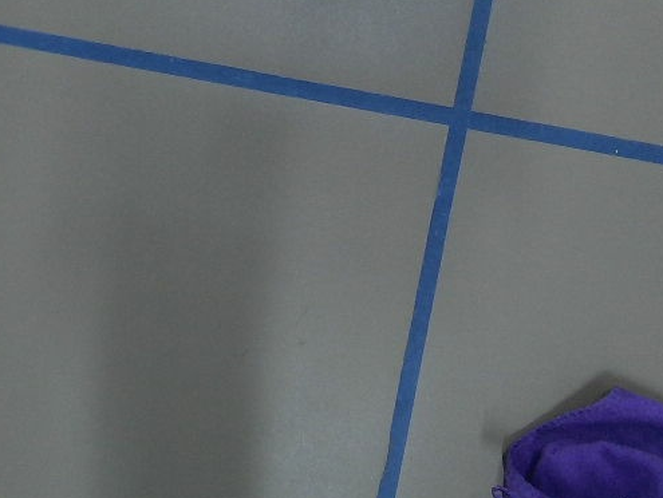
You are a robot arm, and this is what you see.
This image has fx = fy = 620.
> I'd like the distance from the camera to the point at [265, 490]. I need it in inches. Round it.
Around 14 in.
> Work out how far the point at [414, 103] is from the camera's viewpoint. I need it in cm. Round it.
About 33 cm from the camera.
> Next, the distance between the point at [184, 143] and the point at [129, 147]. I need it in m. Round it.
About 0.03 m apart.
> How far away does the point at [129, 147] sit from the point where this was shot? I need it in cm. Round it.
It's 33 cm away.
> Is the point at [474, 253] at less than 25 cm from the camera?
no
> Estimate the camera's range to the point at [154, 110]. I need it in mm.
The depth is 333 mm.
